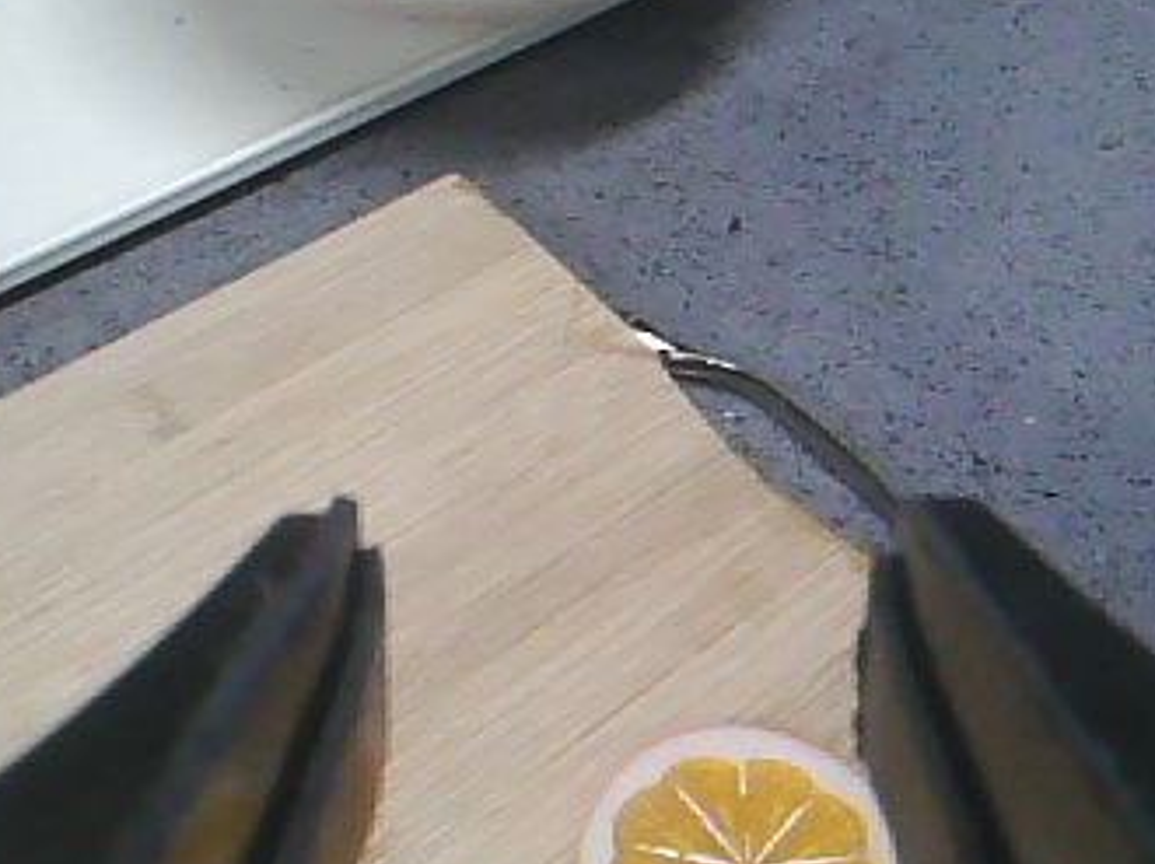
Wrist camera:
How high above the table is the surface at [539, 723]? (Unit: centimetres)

Its height is 1.5 centimetres.

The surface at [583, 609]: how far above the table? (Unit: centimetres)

It's 1.5 centimetres up.

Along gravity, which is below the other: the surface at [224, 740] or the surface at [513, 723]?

It's the surface at [513, 723].

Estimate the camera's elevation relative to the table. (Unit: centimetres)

It's 30.7 centimetres up.

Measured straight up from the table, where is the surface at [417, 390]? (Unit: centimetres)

Its height is 1.6 centimetres.

